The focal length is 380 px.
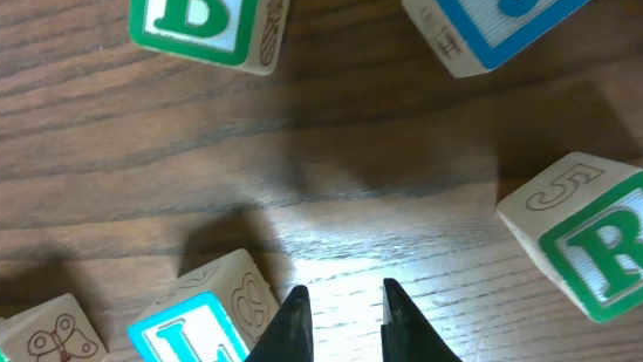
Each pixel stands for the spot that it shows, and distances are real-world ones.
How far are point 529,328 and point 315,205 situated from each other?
0.085 metres

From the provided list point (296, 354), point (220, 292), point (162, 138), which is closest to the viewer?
point (296, 354)

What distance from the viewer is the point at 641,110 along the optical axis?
4.33 inches

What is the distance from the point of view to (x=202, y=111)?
0.125 metres

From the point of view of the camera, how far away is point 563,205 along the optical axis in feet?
0.311

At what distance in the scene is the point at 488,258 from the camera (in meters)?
0.124

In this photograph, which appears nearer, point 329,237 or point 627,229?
point 627,229

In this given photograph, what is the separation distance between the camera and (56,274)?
14.3 cm

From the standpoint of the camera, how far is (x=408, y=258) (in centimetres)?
12.7

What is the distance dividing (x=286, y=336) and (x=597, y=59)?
0.116 meters

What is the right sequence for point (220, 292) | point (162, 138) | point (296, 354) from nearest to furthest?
point (296, 354), point (220, 292), point (162, 138)

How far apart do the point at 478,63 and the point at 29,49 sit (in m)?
0.139

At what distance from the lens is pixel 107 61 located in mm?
125

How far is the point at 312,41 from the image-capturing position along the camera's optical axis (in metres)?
0.116

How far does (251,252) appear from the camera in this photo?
0.437 ft

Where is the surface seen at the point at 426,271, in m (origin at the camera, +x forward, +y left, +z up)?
(0.128, -0.036, -0.030)

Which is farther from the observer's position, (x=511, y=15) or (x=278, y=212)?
(x=278, y=212)

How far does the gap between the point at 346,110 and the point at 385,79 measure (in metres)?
0.016

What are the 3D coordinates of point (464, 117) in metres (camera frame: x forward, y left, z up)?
(0.116, -0.044, 0.020)

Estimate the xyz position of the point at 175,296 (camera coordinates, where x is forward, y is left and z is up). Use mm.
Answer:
(115, 43, -34)

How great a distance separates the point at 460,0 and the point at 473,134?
4.6 cm

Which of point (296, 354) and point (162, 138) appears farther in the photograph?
point (162, 138)

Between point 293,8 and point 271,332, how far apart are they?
3.60 inches
